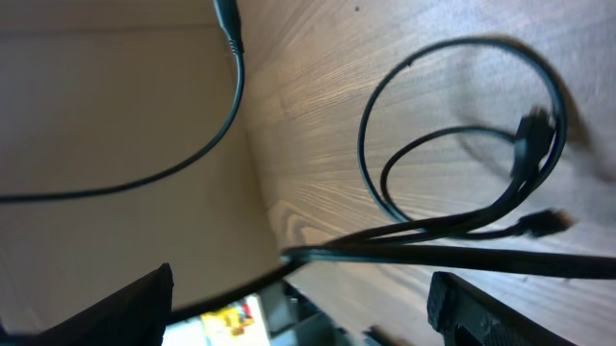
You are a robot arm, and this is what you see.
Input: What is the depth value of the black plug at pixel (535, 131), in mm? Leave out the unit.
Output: 201
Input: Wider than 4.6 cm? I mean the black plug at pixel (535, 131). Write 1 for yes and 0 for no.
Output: 0
